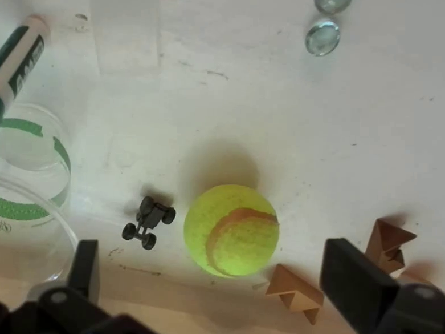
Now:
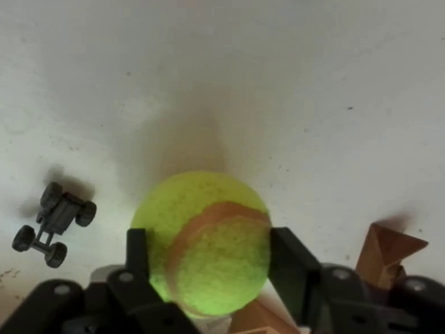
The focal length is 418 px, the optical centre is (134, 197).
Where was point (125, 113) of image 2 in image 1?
[194, 153]
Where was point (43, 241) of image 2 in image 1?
[140, 232]
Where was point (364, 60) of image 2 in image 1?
[362, 114]
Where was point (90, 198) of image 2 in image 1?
[171, 205]
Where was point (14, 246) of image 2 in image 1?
[123, 236]
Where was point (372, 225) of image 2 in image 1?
[377, 220]
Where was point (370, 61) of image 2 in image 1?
[365, 115]
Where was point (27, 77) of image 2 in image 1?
[133, 136]
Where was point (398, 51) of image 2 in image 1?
[387, 108]
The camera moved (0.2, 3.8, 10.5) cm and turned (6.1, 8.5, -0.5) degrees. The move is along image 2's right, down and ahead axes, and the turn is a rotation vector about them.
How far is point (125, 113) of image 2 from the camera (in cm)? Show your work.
Same point in image 1: (194, 153)
Lens distortion: small
Without the rotation = (194, 153) rotated by (-6.1, -8.5, 0.5) degrees = (132, 198)
Disparity in y = 198 - 113 = 85 px
Pixels from centre = 198 - 197 = 1 px
Depth = (focal length × move down - pixels from centre × move ahead) / disparity = (418 × 3.8 - 1 × 10.5) / 85 = (1588.4 - 10.5) / 85 = 1577.9 / 85 = 18.6 cm
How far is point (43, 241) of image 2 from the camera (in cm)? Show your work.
Same point in image 1: (140, 232)
Lens distortion: small
Without the rotation = (140, 232) rotated by (-6.1, -8.5, 0.5) degrees = (77, 278)
Disparity in y = 278 - 241 = 37 px
Pixels from centre = 278 - 197 = 81 px
Depth = (focal length × move down - pixels from centre × move ahead) / disparity = (418 × 3.8 - 81 × 10.5) / 37 = (1588.4 - 850.5) / 37 = 737.9 / 37 = 19.9 cm
